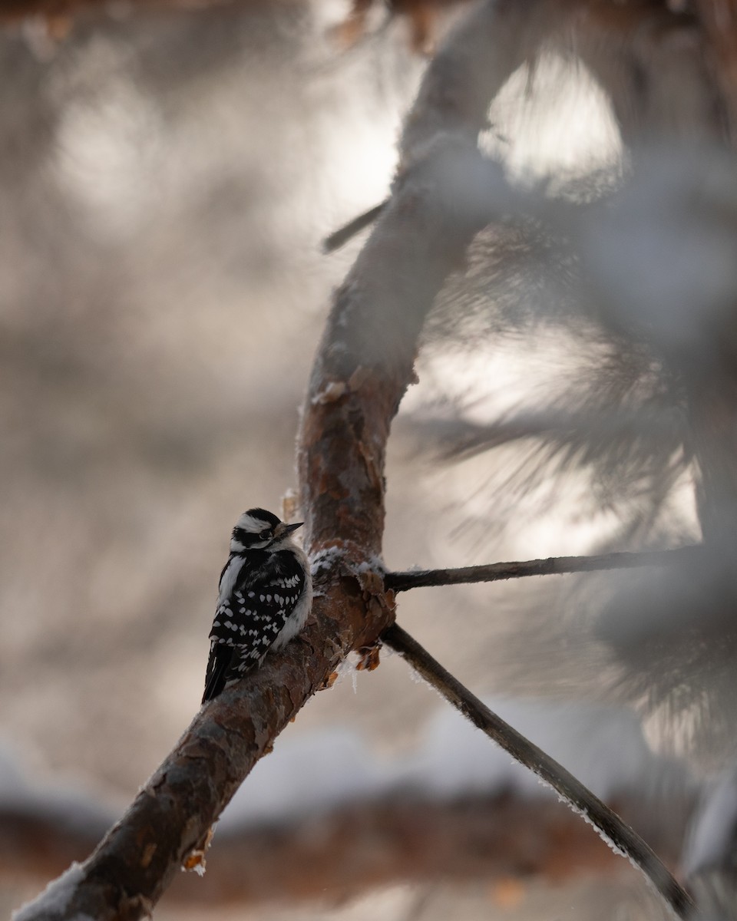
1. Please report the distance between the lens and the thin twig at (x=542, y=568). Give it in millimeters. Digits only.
808
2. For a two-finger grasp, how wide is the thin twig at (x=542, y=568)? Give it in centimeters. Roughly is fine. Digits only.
1
